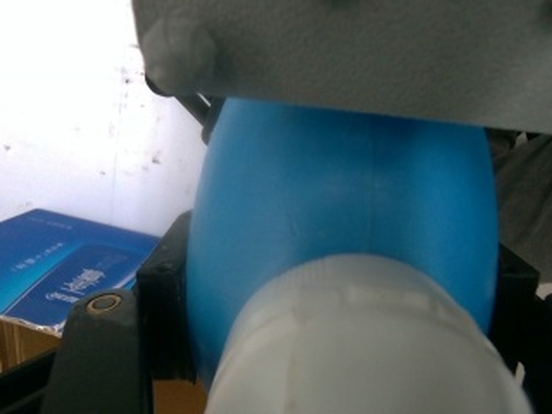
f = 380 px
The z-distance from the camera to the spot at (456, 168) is seven centimetres.
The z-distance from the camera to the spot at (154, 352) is eight centimetres.
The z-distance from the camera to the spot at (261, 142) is seven centimetres.
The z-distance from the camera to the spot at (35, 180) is thirty-nine centimetres.
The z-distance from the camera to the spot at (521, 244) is forty-two centimetres.
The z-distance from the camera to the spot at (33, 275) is twenty-eight centimetres.
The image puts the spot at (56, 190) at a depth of thirty-nine centimetres.
